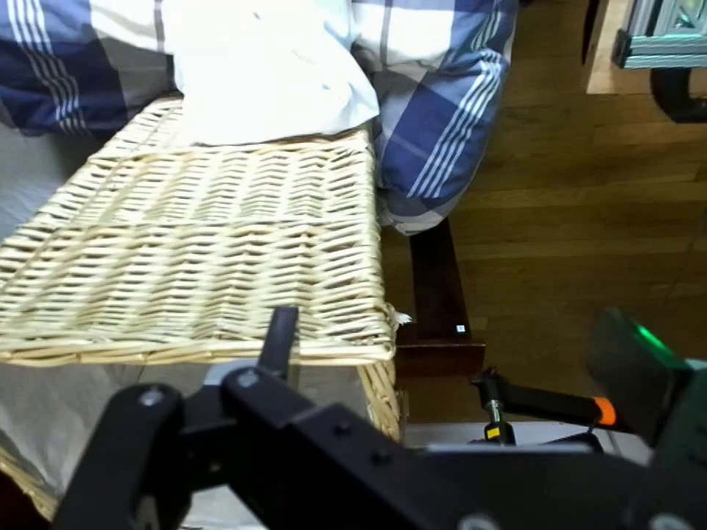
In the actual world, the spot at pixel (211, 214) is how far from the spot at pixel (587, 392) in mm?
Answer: 1906
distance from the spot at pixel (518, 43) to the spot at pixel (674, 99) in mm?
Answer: 731
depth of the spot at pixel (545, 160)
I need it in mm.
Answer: 1506
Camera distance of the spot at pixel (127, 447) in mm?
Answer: 92
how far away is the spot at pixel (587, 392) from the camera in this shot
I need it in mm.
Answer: 2035
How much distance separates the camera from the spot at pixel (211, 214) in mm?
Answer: 500
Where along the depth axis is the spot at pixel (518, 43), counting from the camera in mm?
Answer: 1326
